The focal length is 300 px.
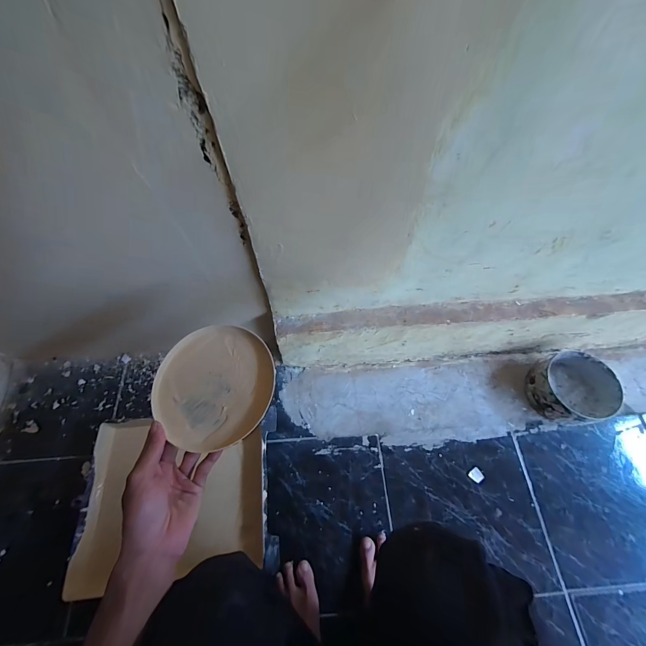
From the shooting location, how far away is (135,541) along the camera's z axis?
275 millimetres

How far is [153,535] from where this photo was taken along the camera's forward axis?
0.283 meters

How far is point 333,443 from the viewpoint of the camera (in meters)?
0.671

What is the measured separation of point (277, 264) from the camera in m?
0.467

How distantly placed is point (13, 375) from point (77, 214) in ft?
1.621

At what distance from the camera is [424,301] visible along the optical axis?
0.603m

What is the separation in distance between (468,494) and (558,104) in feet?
2.144

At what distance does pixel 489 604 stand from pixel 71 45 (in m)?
0.557

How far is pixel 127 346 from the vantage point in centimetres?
76.5

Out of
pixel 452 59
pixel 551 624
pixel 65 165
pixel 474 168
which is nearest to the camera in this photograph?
pixel 452 59

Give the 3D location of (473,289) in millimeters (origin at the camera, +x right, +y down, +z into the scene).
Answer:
(289, -65, 584)

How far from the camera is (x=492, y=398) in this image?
70.8 cm

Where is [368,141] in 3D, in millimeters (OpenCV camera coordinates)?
(44, -177, 298)

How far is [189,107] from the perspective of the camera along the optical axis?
0.282 meters

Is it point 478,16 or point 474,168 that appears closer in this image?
point 478,16

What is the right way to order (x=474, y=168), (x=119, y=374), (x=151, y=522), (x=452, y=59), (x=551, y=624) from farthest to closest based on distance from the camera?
(x=119, y=374)
(x=551, y=624)
(x=474, y=168)
(x=151, y=522)
(x=452, y=59)

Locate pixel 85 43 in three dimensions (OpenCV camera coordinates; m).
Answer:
(-0.187, -0.221, 0.240)

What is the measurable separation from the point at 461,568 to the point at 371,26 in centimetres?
43.6

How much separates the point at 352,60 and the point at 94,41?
205 mm

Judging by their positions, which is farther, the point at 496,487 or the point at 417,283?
the point at 496,487

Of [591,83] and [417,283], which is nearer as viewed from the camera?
[591,83]

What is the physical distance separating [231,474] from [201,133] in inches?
22.25

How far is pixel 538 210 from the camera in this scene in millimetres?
406
